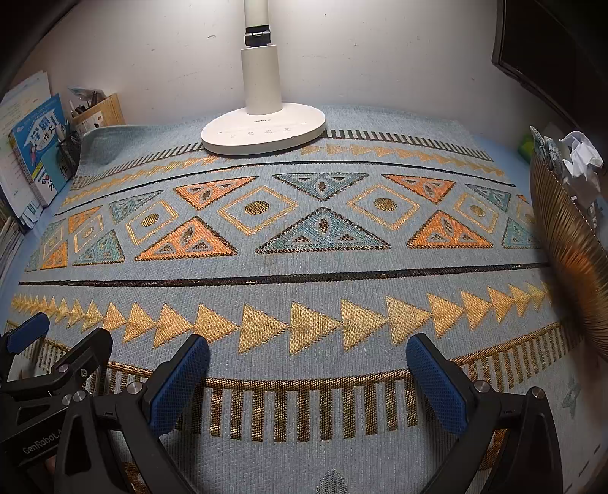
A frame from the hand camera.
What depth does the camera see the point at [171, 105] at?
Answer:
27.3 centimeters
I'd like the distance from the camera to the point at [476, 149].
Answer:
25.8 centimeters
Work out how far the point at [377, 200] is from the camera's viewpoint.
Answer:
17.4 centimeters
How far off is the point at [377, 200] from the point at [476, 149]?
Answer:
26.3 centimeters
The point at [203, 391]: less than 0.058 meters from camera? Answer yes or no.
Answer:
no
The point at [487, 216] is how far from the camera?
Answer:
16.9 centimeters
